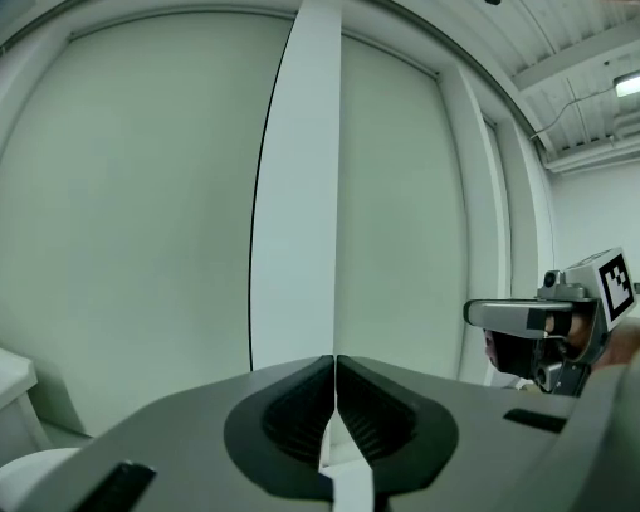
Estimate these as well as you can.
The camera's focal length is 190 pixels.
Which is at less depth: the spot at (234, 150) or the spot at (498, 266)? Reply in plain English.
The closer one is the spot at (234, 150).
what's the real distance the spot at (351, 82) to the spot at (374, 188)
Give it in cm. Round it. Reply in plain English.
Roughly 53 cm in a straight line.
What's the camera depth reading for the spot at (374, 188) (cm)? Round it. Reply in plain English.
68 cm or so.
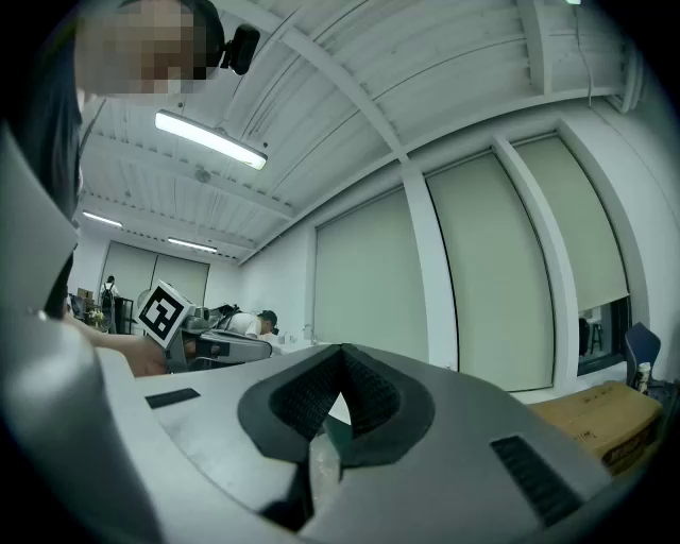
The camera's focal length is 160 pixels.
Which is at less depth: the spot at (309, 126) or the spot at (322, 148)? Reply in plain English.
The closer one is the spot at (309, 126).
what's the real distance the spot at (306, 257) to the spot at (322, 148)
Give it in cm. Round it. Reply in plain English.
Roughly 146 cm in a straight line.
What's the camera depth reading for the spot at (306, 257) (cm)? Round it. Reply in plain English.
235 cm or so.
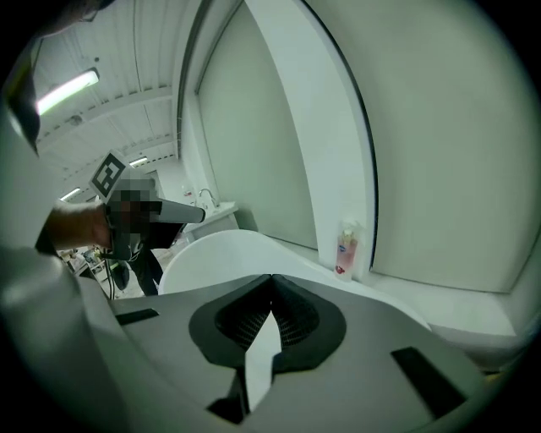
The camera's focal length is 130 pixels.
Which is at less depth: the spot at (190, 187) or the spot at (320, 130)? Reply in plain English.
The closer one is the spot at (320, 130).
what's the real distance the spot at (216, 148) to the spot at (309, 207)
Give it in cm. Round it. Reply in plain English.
Roughly 128 cm in a straight line.
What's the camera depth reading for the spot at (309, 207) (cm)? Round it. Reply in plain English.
68 cm or so.
